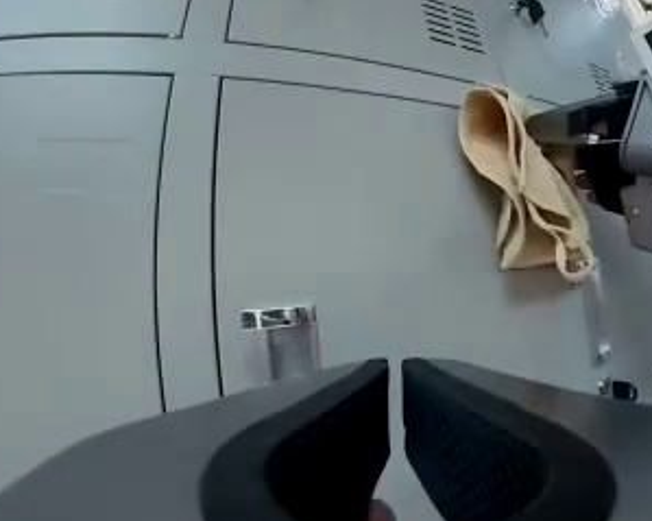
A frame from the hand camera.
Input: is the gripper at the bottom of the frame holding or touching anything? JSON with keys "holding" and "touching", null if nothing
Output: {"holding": null, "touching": null}
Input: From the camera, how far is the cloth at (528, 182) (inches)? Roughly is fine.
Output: Relative to the camera, the cloth at (528, 182) sits at a depth of 8 in.
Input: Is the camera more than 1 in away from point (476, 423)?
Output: yes
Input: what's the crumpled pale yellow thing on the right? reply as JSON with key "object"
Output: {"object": "cloth"}
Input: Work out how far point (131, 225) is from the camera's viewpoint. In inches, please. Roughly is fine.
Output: The distance between the camera and point (131, 225) comes out to 7 in.
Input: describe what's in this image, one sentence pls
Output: A wrist or hand-held gripper camera faces grey metal locker doors with vents and a handle, while a second gripper at the right holds a pale yellow cloth against them.
